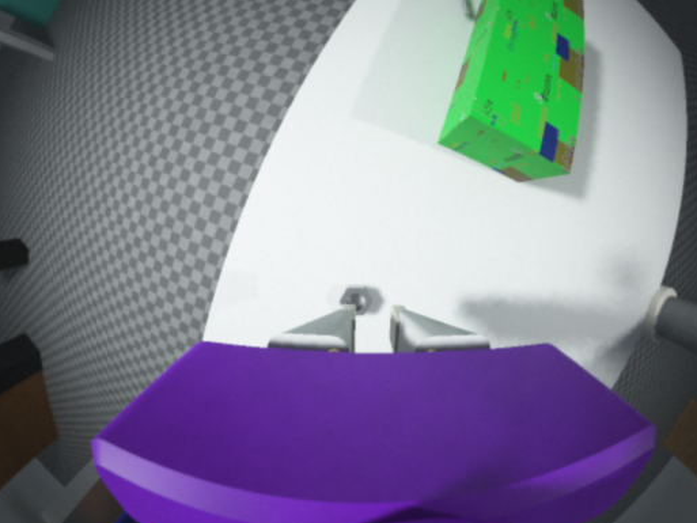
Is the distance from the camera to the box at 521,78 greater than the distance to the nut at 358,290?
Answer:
No
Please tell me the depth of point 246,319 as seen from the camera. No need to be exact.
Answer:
27 cm
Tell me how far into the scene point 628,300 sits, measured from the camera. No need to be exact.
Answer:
26 cm
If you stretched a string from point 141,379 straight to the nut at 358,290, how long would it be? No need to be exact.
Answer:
131 cm
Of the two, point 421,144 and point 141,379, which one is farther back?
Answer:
Point 141,379
